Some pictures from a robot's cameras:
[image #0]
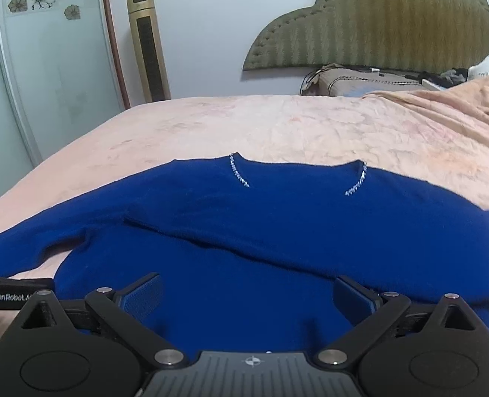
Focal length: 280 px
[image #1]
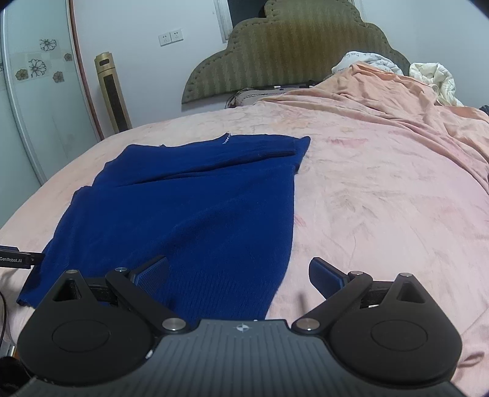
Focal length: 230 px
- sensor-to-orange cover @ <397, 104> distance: 52.3 centimeters.
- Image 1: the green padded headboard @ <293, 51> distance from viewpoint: 135.2 centimeters.
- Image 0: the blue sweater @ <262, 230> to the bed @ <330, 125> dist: 31.3 centimeters.
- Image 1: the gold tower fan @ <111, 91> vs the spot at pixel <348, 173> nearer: The spot at pixel <348, 173>.
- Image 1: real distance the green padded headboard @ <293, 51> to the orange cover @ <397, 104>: 115.6 centimeters.
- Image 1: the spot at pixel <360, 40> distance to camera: 129.5 centimeters.
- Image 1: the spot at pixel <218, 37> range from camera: 129.5 centimeters.
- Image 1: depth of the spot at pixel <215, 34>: 128.1 centimeters.
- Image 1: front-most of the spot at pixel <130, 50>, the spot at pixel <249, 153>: The spot at pixel <249, 153>.
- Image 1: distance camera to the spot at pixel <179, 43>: 127.9 centimeters.
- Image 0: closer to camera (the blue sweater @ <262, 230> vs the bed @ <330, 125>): The blue sweater.
